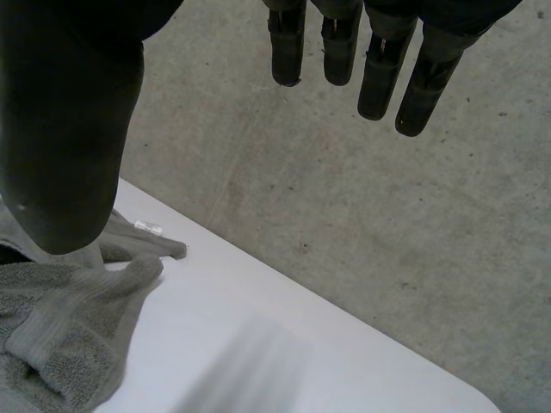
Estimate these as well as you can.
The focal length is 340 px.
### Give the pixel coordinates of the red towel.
red towel not found

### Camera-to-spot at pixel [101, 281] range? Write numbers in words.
fifteen inches

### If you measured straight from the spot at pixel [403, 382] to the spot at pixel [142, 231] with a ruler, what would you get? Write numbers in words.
nineteen inches

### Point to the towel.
[69, 327]

